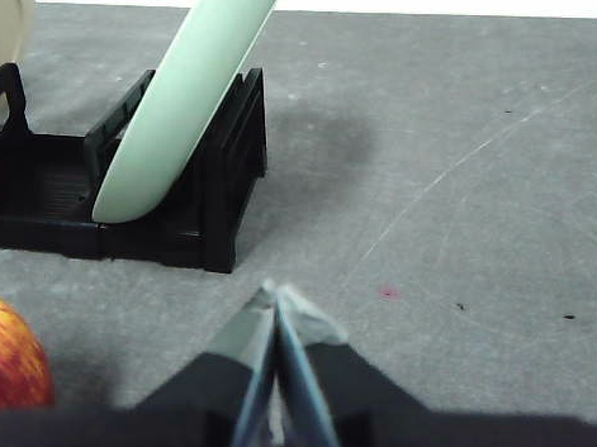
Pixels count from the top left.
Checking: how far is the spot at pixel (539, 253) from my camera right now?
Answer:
~33.9 cm
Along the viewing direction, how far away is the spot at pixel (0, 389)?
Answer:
~19.4 cm
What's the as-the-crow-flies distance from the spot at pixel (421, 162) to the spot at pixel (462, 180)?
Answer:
~3.4 cm
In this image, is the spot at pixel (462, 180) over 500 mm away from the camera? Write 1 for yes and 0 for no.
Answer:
0
